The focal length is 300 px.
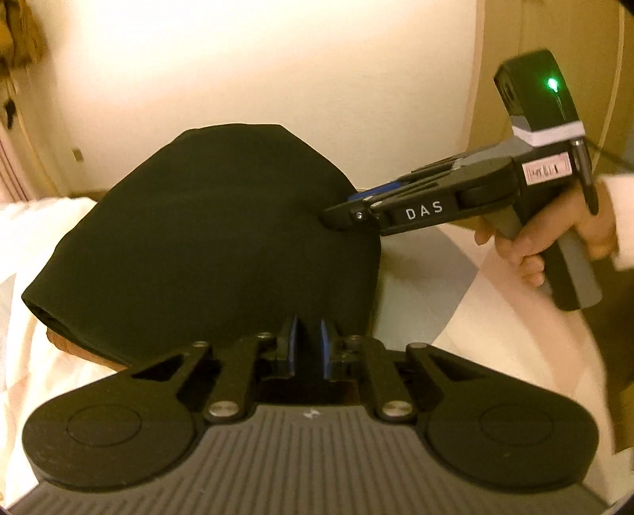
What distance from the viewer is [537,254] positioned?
15.3 cm

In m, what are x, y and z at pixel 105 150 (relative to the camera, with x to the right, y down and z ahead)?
(-1.077, -0.539, 1.198)

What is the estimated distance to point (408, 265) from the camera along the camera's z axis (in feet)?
0.705

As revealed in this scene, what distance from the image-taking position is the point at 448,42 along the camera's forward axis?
27.84 inches

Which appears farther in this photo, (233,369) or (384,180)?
(384,180)

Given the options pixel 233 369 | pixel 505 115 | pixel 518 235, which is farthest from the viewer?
pixel 505 115

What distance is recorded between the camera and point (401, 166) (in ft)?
3.565

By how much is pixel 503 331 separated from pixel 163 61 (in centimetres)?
127.4

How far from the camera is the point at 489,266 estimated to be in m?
0.200

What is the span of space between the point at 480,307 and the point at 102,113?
1.578m

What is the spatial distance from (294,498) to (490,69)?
0.831 metres

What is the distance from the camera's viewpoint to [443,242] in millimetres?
227

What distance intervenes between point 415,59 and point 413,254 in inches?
34.89

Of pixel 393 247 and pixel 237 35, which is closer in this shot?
pixel 393 247

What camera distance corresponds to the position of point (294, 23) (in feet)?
2.451

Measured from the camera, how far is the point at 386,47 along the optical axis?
76.6cm

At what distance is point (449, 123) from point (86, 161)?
5.965 ft

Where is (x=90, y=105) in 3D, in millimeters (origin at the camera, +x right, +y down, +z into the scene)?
(-1079, -721, 999)

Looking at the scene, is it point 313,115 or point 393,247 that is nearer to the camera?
point 393,247

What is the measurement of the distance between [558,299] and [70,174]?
2131 millimetres

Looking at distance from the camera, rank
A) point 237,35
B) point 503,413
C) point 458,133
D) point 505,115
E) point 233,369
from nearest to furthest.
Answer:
1. point 503,413
2. point 233,369
3. point 505,115
4. point 237,35
5. point 458,133

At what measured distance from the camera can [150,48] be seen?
817 mm

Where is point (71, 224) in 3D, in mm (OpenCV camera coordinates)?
(-283, -35, 262)
